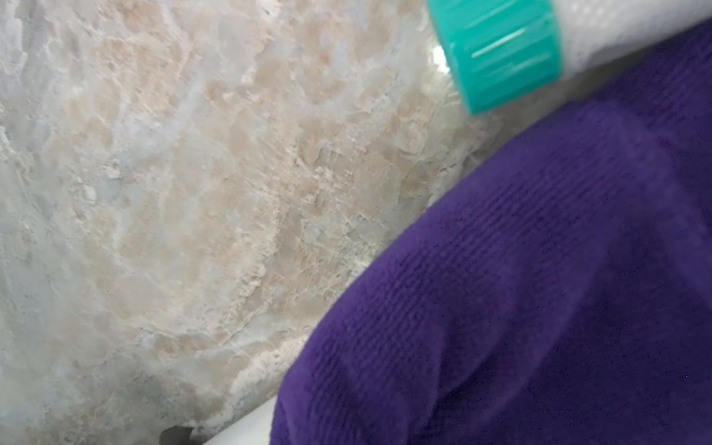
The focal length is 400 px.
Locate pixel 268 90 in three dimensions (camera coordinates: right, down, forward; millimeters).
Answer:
(-28, -39, 128)

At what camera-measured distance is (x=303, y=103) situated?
0.125 metres

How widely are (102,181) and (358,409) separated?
0.138 meters

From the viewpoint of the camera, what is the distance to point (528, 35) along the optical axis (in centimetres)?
7.8

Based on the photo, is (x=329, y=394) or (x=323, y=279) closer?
(x=329, y=394)

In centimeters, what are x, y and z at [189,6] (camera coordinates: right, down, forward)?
(-5.3, -6.4, 12.9)

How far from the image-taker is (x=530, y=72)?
0.271 feet

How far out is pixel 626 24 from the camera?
0.077 meters

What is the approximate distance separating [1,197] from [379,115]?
17.7 centimetres

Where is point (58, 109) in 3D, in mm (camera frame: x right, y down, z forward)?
(-115, -41, 158)

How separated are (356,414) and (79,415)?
195mm

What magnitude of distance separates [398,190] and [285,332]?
0.220 ft

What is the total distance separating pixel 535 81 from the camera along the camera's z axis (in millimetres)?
84

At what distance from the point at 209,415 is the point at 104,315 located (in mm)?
62

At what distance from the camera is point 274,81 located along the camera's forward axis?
12.6 centimetres

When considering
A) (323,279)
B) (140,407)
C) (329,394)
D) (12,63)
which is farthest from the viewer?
(140,407)

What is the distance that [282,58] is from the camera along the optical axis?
0.124 meters

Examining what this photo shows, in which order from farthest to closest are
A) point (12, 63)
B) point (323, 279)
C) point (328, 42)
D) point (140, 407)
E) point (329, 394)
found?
point (140, 407)
point (12, 63)
point (323, 279)
point (328, 42)
point (329, 394)

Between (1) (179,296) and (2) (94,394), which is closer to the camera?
(1) (179,296)

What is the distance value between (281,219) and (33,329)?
15.3 centimetres

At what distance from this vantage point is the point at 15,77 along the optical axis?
0.161 meters

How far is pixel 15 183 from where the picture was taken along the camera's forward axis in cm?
17.6

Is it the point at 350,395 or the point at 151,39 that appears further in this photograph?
the point at 151,39
